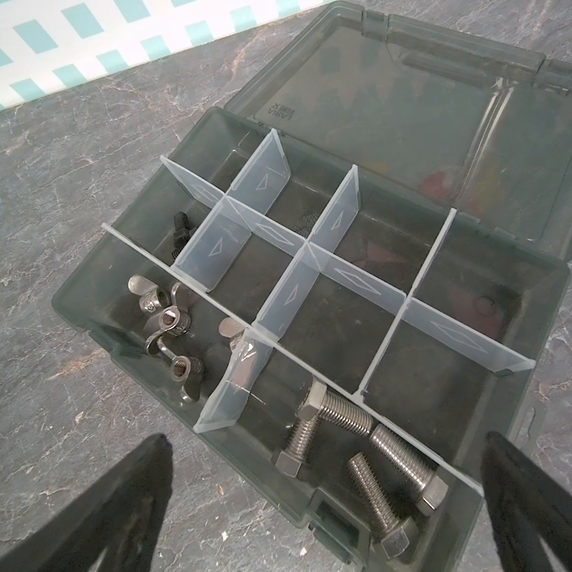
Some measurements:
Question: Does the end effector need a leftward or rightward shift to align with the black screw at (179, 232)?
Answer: left

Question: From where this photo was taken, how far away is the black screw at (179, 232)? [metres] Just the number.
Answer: 0.276

